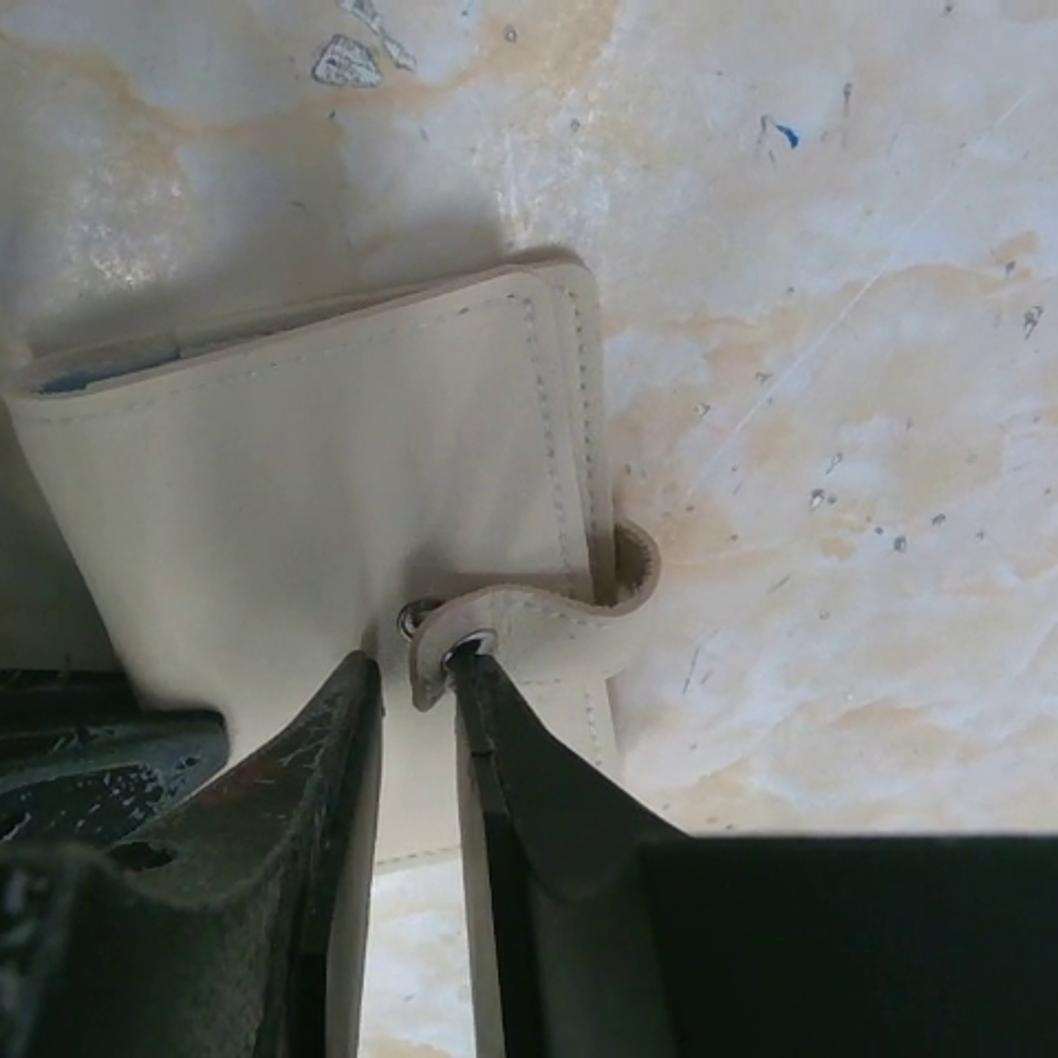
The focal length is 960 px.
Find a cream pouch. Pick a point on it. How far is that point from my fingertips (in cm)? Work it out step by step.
Where the fingertips would meet: pixel (420, 667), depth ≈ 14.9 cm
Cream pouch: pixel (318, 463), depth ≈ 13.4 cm
Forward = object depth - fingertip depth = 13.4 - 14.9 = -1.5 cm
Right of the fingertips ≈ -1.4 cm
Down from the fingertips ≈ -3.0 cm
Straight-line distance = √(forward² + right² + down²) = √((-1.5)² + (-1.4)² + (-3.0)²) = 3.6 cm
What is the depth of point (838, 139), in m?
0.13
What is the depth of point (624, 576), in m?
0.16
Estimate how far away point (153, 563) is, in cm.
13.8
